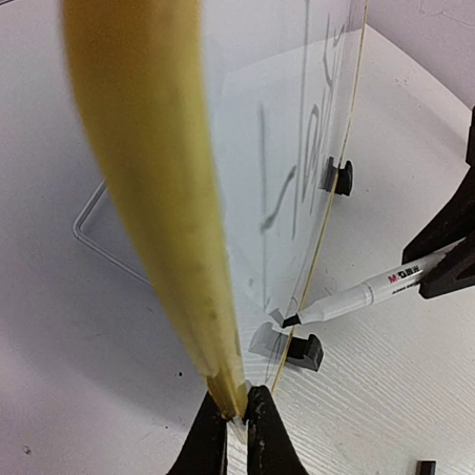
20 millimetres forward along the gripper axis — would that still leave it short of the marker seen at <403, 277>? Write 1 for yes and 0 for no.
1
sideways + vertical offset from gripper axis to the marker seen at <403, 277>
Give it in millimeters. Roughly is fine. Write numbers in words.
Right: sixty-three millimetres / up: ten millimetres.
